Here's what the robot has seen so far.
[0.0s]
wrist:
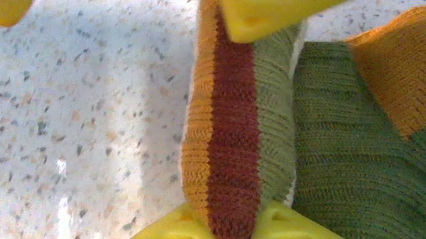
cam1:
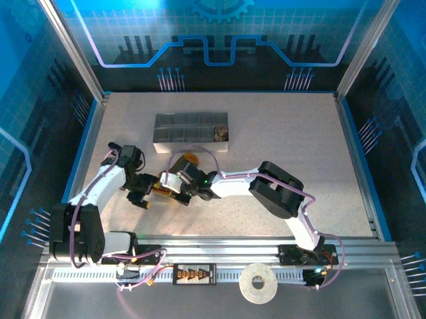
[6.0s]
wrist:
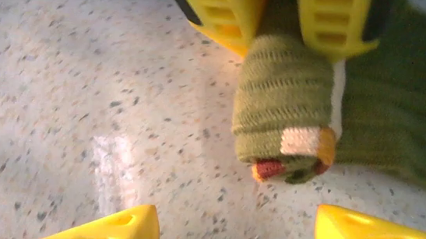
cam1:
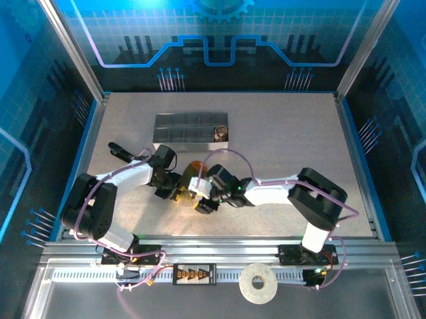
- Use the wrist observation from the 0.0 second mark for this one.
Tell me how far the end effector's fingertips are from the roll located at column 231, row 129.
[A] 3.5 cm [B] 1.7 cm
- [A] 3.5 cm
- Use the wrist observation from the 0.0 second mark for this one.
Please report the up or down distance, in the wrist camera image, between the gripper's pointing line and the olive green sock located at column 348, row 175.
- up 0.6 cm
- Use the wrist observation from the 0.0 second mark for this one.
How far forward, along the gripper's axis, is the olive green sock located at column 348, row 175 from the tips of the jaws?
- 1.4 cm
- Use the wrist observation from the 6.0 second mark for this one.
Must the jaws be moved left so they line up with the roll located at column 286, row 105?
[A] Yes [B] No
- [B] No
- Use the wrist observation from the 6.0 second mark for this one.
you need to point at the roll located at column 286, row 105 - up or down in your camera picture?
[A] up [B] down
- [A] up
